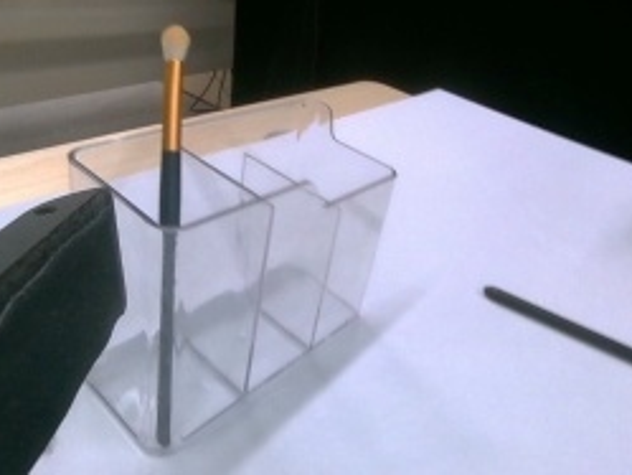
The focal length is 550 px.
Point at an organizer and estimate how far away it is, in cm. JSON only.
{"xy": [265, 252], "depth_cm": 19.5}
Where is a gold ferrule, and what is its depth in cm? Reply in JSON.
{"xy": [171, 80], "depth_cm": 21.2}
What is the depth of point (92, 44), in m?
1.553
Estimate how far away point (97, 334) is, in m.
0.080
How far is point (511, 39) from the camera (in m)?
1.251
